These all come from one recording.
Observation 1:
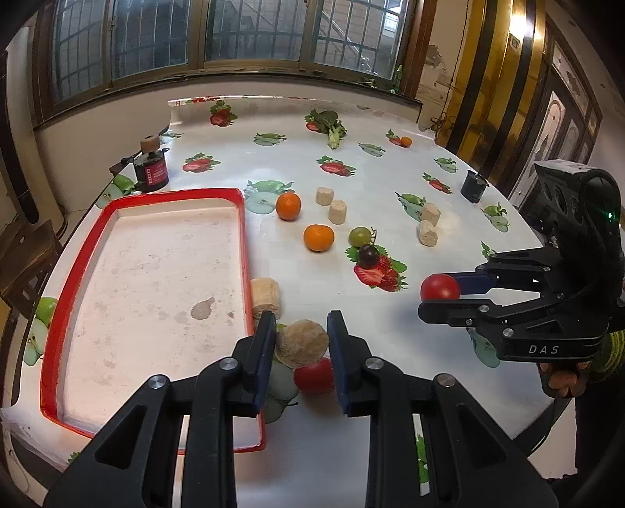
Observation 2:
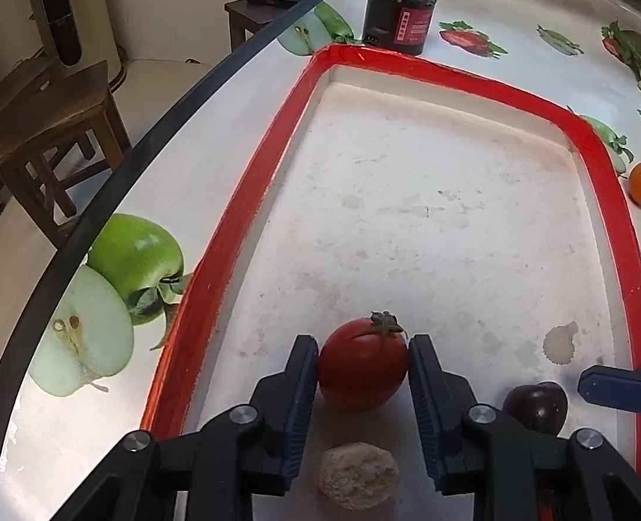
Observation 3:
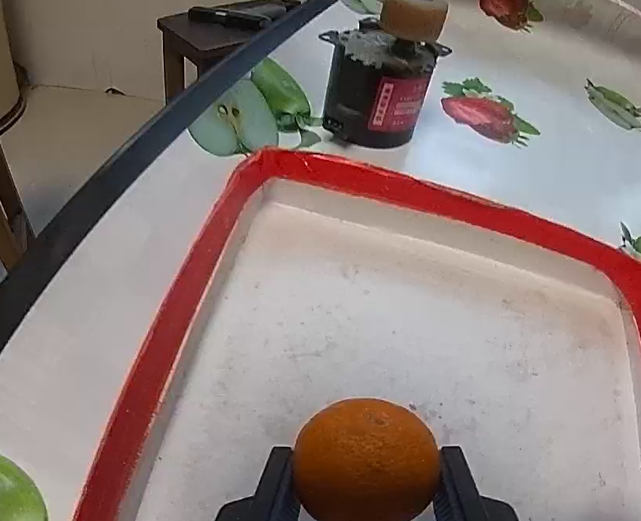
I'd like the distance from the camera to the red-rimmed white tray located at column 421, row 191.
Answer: approximately 21.4 centimeters
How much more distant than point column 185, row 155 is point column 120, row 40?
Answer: approximately 129.2 centimeters
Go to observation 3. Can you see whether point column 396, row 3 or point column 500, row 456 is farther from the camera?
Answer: point column 396, row 3
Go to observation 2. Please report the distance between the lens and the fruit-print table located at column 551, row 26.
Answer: approximately 38.7 centimeters
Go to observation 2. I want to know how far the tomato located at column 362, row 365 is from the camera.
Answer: approximately 10.9 centimeters
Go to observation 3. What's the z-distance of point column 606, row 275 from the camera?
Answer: approximately 21.5 centimeters
